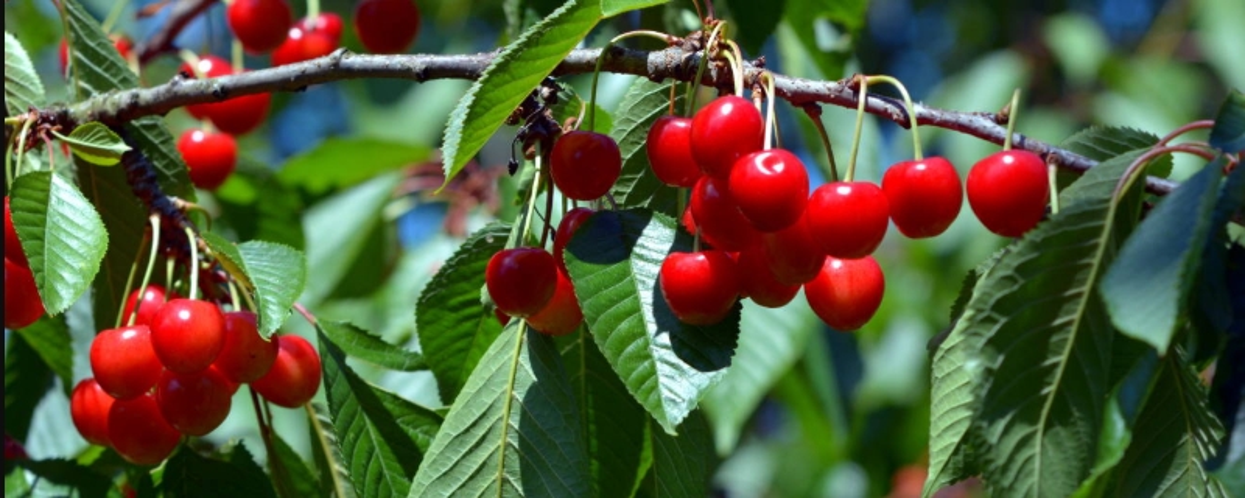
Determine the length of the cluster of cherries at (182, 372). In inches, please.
It's about 2.4 in long.
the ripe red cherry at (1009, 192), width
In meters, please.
That'd be about 0.019 m.
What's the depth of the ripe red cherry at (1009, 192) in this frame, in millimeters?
Around 446 mm.
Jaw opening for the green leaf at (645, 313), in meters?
Probably around 0.034 m.
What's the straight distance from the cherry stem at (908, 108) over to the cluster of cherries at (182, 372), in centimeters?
roughly 18.9 cm
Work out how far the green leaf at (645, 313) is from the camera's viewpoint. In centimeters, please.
I'd estimate 46.1 cm.
